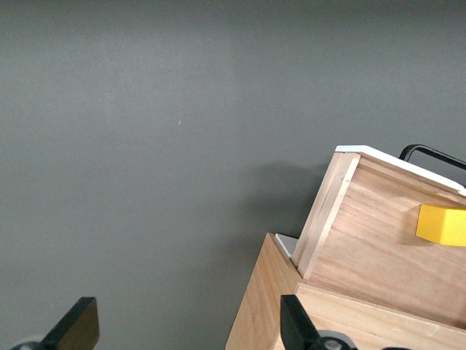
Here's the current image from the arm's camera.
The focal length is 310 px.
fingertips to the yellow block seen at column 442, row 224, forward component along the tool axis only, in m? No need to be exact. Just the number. 0.26
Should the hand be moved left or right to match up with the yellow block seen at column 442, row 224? right
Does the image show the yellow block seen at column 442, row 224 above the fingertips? yes
